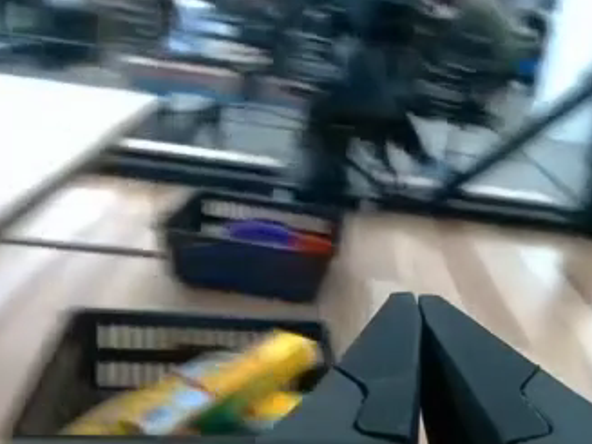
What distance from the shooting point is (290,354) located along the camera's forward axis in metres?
0.292

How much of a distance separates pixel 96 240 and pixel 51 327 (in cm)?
10.9

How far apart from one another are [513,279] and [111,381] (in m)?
0.326

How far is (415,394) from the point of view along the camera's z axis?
0.068m

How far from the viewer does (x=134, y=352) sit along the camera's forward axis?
1.107 feet

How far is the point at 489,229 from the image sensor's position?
578 mm

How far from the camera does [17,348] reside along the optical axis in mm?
338

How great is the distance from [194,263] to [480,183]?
0.401 meters

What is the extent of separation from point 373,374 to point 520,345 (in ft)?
1.186

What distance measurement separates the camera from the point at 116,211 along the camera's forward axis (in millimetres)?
505

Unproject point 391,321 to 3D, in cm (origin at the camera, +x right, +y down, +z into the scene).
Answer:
(1.6, 1.6, 9.4)

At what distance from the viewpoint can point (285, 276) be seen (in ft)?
1.404

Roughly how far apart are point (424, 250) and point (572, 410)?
1.497 feet

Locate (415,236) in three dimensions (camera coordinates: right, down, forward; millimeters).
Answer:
(112, 14, 536)

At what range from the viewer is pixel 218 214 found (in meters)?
0.503

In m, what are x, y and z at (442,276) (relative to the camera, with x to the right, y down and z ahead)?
(0.121, 0.045, 0.472)

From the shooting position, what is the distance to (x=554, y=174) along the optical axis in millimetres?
754
